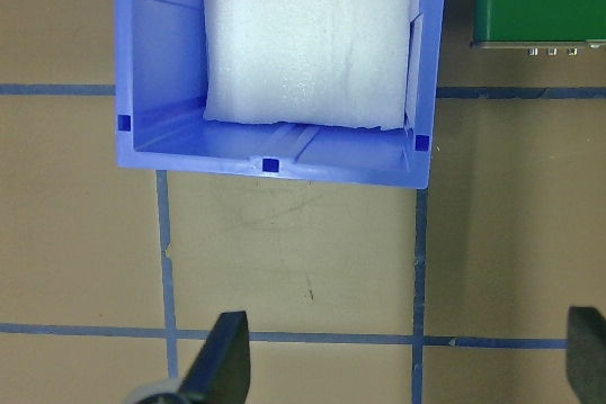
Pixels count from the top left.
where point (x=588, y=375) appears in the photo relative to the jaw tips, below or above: Below.
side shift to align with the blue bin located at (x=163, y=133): 15.5 cm left.
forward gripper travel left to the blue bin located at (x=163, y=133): 21.3 cm.
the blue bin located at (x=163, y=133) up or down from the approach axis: Up.
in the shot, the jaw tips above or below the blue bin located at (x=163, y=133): Below.
